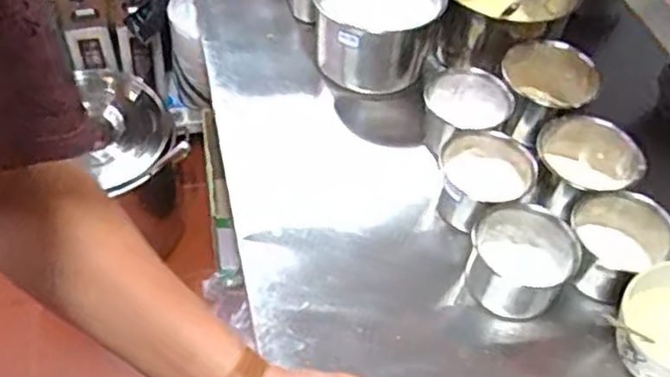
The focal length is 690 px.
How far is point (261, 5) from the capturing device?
123.9cm

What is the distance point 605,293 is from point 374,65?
0.447 metres

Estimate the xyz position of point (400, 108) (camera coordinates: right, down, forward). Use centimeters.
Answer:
(9.9, -12.3, 105.6)

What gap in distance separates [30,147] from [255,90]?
71.7cm

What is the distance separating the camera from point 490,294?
31.51 inches

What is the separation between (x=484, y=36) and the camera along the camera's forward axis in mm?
1055

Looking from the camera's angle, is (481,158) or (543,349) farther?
(481,158)

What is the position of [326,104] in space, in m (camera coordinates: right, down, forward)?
(-0.014, -0.130, 1.057)

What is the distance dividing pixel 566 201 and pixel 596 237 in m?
0.060

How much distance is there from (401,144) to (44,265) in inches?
25.71

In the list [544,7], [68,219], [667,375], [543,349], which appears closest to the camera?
[68,219]

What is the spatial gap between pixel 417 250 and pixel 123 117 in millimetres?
984

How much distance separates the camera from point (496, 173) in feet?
3.070

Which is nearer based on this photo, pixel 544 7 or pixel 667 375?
pixel 667 375

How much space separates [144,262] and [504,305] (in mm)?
463

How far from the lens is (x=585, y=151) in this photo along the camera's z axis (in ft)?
3.163

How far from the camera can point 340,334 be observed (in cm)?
80.1

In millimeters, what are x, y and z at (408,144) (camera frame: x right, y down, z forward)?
(110, -68, 1044)

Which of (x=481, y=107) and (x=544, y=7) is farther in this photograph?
(x=544, y=7)

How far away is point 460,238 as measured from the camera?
2.970 feet

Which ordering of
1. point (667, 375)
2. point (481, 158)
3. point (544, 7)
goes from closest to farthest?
1. point (667, 375)
2. point (481, 158)
3. point (544, 7)

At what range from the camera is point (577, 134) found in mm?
957

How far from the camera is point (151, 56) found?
64.02 inches
